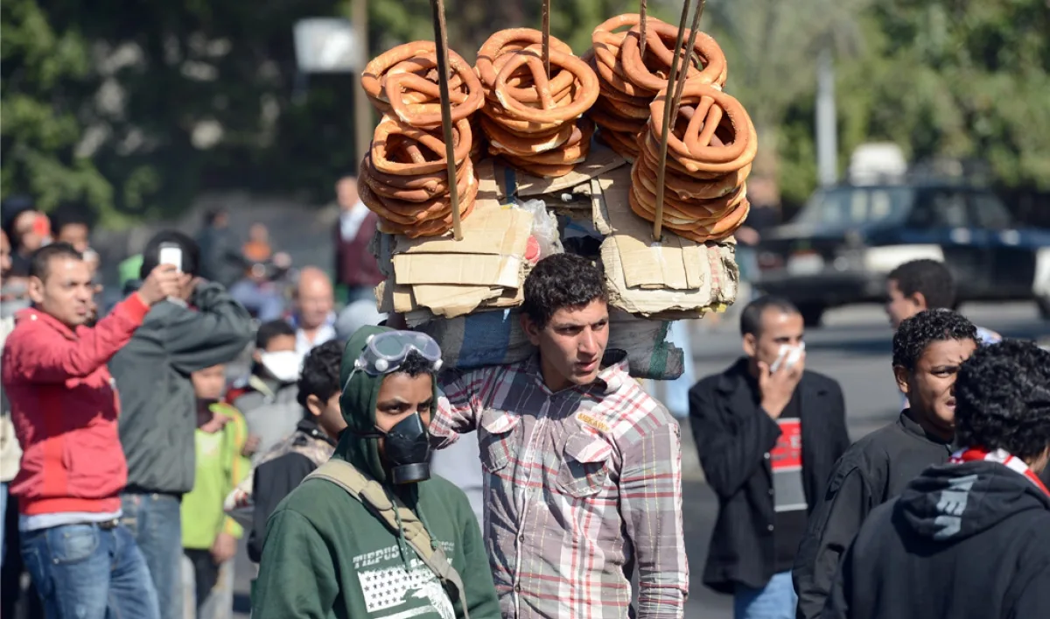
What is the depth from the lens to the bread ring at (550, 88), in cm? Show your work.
Edge pixels: (494, 91), (599, 91)
Actual span across the line of sight ≈ 27.6 cm
Apparent span = 599 - 494 = 105 px
Focal length ≈ 3350 px
Depth = focal length × actual span / apparent span = 3350 × 27.6 / 105 = 880.6 cm
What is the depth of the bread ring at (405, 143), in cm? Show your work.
Edge pixels: (370, 143), (471, 147)
Actual span across the line of sight ≈ 25.8 cm
Apparent span = √((471 - 370)² + (147 - 143)²) = 101 px
Depth = focal length × actual span / apparent span = 3350 × 25.8 / 101 = 855.7 cm
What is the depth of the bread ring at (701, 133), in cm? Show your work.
Edge pixels: (649, 134), (756, 134)
Actual span across the line of sight ≈ 27.7 cm
Apparent span = 756 - 649 = 107 px
Depth = focal length × actual span / apparent span = 3350 × 27.7 / 107 = 867.2 cm
